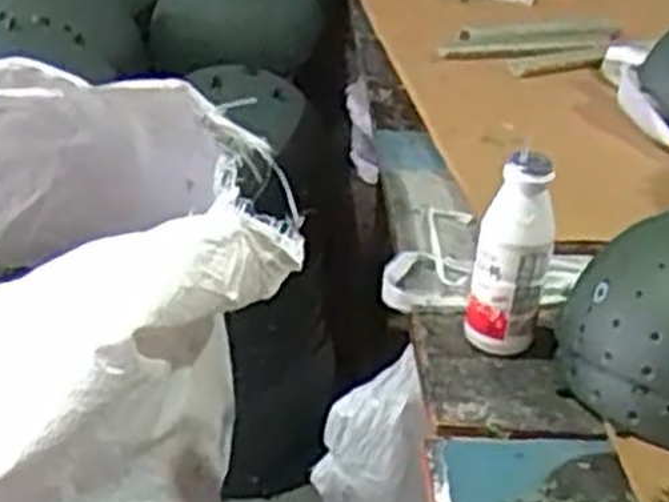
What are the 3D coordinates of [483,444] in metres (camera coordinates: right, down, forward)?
(0.096, 0.125, 0.682)

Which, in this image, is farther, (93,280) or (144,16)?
(144,16)

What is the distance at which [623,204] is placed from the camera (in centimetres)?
123.4

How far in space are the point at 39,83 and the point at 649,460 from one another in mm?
602

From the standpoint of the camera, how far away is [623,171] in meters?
1.234

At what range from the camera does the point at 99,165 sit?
1.073 metres

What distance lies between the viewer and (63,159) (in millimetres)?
1064

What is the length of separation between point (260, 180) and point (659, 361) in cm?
43.1

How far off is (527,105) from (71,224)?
0.649m

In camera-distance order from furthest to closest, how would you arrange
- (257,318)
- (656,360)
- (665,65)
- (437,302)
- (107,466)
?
(257,318) → (665,65) → (437,302) → (107,466) → (656,360)

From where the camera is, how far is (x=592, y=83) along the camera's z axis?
1.430 metres

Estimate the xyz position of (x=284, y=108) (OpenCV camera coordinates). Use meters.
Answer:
(-0.080, -0.227, 1.694)

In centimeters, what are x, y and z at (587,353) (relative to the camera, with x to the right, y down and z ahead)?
(17.2, 7.0, 72.8)

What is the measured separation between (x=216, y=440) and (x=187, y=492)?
62 millimetres

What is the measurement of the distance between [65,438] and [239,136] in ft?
1.237

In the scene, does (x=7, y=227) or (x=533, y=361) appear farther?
(x=7, y=227)

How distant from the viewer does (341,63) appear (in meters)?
2.874

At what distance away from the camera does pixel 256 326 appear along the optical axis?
1535 millimetres

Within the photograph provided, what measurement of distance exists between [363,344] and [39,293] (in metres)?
1.360

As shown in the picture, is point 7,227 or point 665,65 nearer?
point 7,227

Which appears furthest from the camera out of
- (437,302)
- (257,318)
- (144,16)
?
(144,16)

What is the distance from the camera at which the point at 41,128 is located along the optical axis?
0.994m

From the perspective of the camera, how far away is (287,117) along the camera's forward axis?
1.697m
